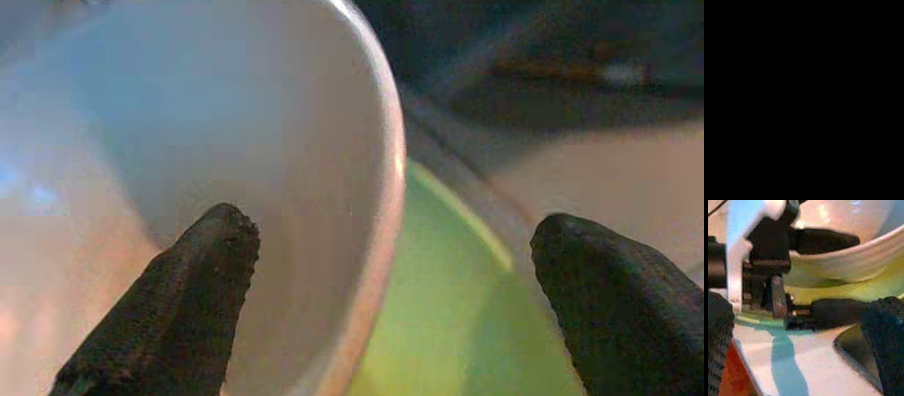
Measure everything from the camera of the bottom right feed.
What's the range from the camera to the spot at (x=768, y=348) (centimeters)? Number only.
24.6
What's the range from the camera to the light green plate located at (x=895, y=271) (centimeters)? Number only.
27.9
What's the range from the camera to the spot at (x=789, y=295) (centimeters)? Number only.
21.2
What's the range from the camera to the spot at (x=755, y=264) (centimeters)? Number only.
19.3
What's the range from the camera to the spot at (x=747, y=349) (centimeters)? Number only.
25.2
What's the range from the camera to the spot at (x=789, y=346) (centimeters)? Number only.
24.4
